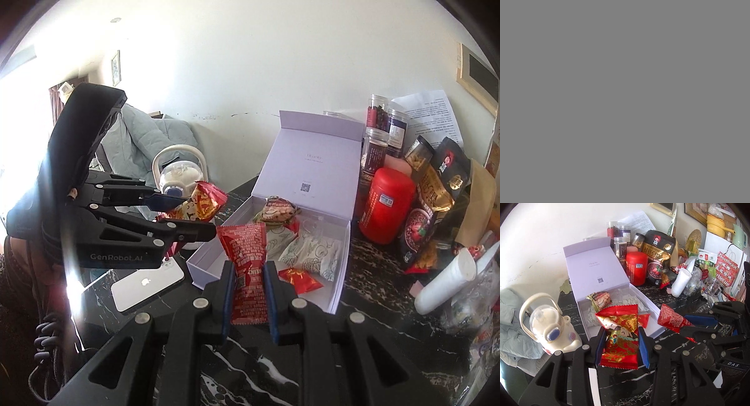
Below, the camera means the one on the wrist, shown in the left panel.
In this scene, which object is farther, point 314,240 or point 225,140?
point 225,140

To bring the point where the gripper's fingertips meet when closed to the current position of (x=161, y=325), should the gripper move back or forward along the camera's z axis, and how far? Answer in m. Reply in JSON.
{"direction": "back", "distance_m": 0.067}

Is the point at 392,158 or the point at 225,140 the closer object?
the point at 392,158

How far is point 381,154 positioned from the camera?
33.4cm

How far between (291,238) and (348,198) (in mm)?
150

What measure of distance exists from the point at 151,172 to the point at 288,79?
702 mm

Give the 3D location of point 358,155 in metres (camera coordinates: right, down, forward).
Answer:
(0.268, -0.150, 0.395)

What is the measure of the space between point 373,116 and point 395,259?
357mm

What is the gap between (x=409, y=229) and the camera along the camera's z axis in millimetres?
298

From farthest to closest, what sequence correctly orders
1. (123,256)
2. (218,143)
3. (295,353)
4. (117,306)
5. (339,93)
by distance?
(218,143) > (339,93) > (117,306) > (295,353) > (123,256)

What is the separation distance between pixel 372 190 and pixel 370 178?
47 mm

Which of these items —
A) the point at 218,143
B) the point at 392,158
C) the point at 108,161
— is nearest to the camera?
the point at 392,158

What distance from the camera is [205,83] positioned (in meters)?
0.720

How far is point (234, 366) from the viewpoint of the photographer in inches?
7.81

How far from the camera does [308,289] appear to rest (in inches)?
10.26

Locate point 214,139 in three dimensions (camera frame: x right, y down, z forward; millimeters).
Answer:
(-166, -372, 877)

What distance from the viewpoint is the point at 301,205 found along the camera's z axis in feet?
1.274

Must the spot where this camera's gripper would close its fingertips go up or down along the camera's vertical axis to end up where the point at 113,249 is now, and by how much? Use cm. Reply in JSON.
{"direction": "up", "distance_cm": 1.8}

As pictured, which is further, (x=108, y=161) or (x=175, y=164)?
(x=108, y=161)

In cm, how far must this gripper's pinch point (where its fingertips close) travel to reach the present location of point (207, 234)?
5.8

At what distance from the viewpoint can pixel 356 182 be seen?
1.215 ft

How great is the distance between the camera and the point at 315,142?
0.444m

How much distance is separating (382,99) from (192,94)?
0.847m

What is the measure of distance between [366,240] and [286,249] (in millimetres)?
208

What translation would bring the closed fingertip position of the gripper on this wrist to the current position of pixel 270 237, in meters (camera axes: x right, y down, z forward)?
(0.038, 0.000, 0.212)

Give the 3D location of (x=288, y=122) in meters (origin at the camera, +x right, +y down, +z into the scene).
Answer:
(0.109, -0.254, 0.472)

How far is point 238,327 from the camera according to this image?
24.7cm
